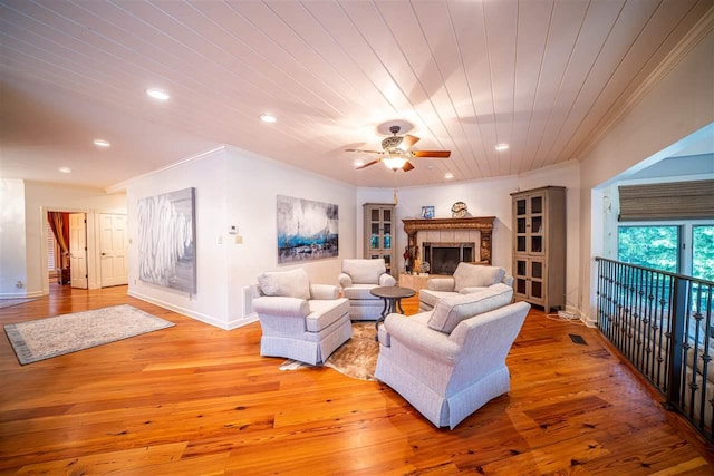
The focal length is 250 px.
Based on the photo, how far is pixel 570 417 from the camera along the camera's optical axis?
71.6 inches

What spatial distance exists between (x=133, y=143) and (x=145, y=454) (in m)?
3.44

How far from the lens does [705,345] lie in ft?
5.43

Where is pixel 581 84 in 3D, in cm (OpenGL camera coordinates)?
(176, 121, -200)

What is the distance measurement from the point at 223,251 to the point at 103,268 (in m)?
5.35

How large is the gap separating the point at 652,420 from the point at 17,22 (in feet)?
15.4

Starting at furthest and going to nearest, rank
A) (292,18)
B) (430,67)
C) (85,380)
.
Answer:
(85,380) > (430,67) > (292,18)

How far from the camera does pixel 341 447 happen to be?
5.16 ft

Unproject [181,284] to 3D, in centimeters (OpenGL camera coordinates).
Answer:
(-277, -74, -401)

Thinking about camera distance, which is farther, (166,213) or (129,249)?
(129,249)

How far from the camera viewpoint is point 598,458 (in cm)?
149

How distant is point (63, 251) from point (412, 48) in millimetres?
9914

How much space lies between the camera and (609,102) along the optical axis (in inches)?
89.8

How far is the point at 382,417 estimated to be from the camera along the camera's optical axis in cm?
182

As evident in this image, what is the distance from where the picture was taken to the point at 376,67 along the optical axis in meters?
1.79

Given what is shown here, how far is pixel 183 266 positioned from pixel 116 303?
2.14 m

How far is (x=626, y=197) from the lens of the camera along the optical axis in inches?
156

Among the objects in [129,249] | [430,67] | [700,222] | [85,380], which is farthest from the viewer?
[129,249]

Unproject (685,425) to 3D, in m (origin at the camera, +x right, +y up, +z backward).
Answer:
(2.22, -1.27, -1.72)

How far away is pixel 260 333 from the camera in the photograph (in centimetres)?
337

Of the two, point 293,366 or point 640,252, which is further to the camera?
point 640,252

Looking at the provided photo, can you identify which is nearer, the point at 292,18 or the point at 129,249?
the point at 292,18

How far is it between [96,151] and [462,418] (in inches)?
209
